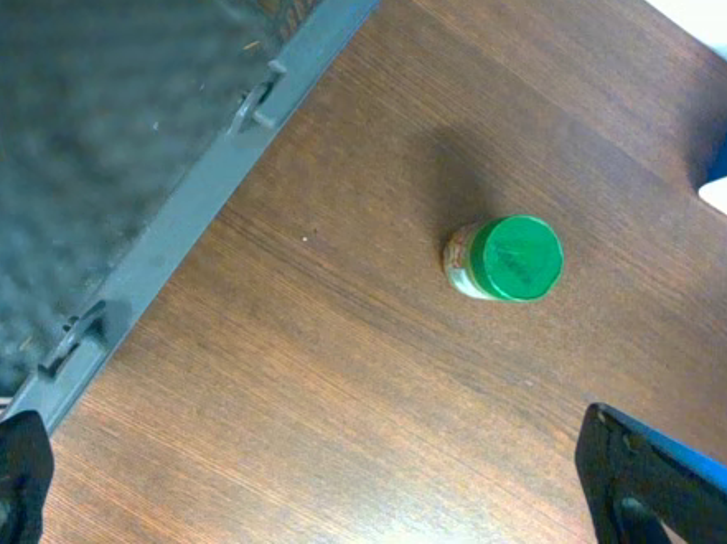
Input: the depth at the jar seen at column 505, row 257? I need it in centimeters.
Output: 40.7 centimeters.
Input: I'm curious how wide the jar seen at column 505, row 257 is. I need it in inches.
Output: 2.4 inches.
